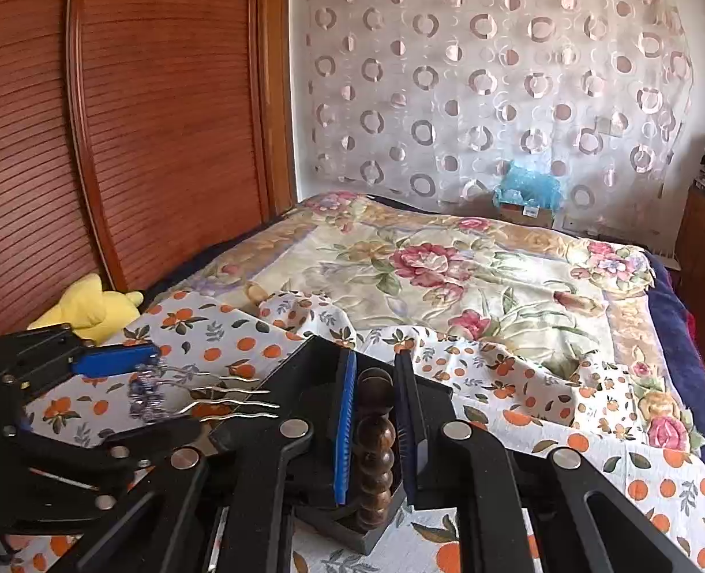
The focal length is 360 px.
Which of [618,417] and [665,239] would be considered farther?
[665,239]

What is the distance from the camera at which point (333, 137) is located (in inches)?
82.74

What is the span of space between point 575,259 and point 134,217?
1399 millimetres

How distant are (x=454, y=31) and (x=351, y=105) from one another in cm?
76.2

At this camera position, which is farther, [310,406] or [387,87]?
[387,87]

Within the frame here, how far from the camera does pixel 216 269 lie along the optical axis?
0.951 meters

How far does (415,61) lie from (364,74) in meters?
0.316

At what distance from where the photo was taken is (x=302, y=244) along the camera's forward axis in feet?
3.771

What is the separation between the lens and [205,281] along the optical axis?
897 mm

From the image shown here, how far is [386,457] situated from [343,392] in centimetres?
4.1

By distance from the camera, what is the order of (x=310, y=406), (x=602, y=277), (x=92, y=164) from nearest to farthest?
(x=310, y=406) < (x=92, y=164) < (x=602, y=277)

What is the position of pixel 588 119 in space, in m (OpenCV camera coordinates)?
(1.216, -0.864, 1.392)

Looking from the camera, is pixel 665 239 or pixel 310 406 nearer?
pixel 310 406

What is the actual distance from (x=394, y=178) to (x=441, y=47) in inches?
33.20

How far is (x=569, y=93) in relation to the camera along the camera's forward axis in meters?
1.379

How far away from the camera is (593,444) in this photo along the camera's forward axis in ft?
0.759

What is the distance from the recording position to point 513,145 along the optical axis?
1685 millimetres

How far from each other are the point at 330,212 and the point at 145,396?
1.132 meters

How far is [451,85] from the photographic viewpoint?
1.646m

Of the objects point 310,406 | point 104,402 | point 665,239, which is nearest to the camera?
point 310,406

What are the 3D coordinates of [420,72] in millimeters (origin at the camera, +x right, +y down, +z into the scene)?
(359, -1173, 1678)

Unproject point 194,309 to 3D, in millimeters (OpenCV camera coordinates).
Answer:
(-210, 32, 437)

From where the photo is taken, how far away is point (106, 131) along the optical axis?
2.264ft
